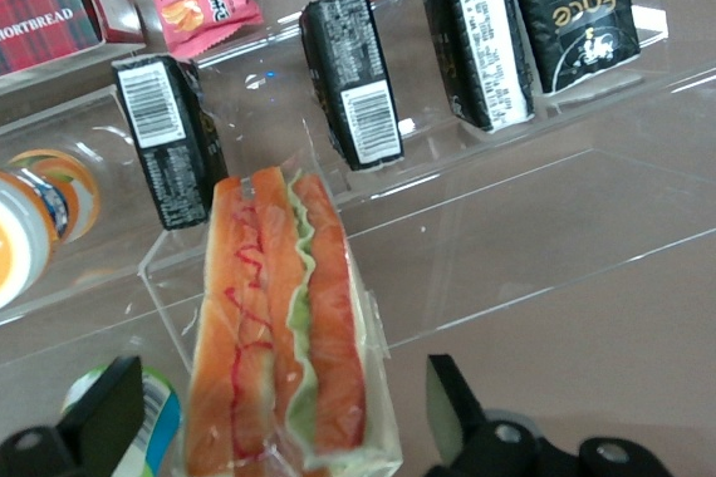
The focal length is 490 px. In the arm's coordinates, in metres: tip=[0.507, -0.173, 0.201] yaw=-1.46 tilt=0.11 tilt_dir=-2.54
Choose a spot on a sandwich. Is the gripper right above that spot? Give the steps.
Sandwich: pixel (283, 332)
Spot straight below the gripper: (289, 360)
Error right in the image ≈ -0.001 m
Error up in the image ≈ 0.017 m
Image right, in the arm's axes = (cos(yaw), sin(yaw)) = (cos(-1.46), sin(-1.46)) = (0.111, -0.994)
Image up, in the arm's axes = (-sin(yaw), cos(yaw)) = (0.994, 0.111)
Move = error right × image right + error up × image up = -0.001 × (0.111, -0.994) + 0.017 × (0.994, 0.111) = (0.017, 0.003) m
Goal = tip + move = (0.507, -0.173) + (0.017, 0.003) = (0.524, -0.170) m
Distance to move = √(0.017² + 0.003²) = 0.017 m
Lined up (within 0.02 m)? 0.017 < 0.02, so yes
